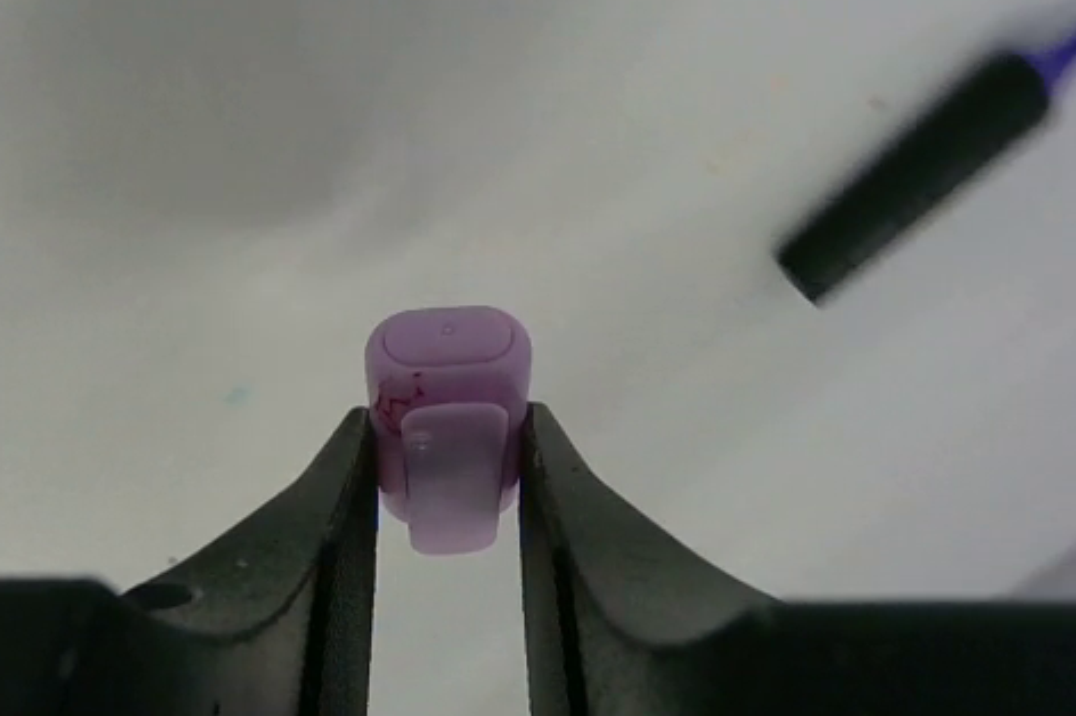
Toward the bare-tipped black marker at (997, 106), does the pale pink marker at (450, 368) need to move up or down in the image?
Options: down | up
up
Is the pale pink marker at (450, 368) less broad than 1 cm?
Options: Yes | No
No
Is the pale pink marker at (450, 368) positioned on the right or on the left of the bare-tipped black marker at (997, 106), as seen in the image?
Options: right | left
left
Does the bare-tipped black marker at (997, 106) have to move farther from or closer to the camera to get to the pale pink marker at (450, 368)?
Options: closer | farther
closer
